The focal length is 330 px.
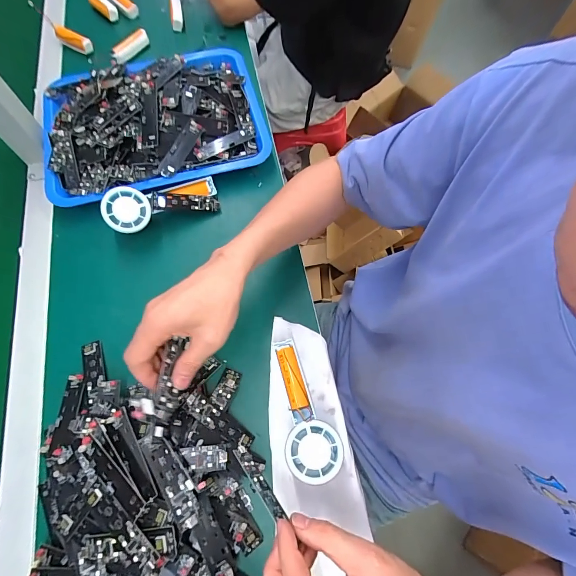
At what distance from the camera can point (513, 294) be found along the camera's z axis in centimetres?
22.7

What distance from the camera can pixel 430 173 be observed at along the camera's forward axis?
0.313 m

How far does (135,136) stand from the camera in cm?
46.5

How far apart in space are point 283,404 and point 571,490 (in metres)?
0.252

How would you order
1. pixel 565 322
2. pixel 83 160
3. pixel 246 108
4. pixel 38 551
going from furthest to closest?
1. pixel 246 108
2. pixel 83 160
3. pixel 38 551
4. pixel 565 322

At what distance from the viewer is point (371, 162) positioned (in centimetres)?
35.8

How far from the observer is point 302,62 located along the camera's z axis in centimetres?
80.1

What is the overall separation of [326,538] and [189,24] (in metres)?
0.848

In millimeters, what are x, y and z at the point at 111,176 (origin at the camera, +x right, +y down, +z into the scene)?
(-251, -158, 471)

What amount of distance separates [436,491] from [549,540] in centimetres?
17.2

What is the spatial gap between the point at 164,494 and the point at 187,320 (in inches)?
6.46

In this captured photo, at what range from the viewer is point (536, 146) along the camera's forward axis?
22.8 cm

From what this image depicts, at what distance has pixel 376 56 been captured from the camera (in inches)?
34.26

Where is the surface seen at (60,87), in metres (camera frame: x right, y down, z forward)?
(-0.373, -0.329, 0.543)

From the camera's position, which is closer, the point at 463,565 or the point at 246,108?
the point at 246,108

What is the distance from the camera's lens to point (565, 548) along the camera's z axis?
276 mm

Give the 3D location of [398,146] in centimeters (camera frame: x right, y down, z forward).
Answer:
(11.2, -14.2, 33.3)

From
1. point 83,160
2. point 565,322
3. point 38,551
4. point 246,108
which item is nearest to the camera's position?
point 565,322

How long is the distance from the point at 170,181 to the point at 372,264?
12.87 inches

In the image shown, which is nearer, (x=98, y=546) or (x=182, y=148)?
(x=98, y=546)

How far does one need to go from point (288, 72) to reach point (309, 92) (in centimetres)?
7.7

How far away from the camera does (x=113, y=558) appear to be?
0.301m

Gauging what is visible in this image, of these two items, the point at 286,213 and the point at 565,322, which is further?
the point at 286,213
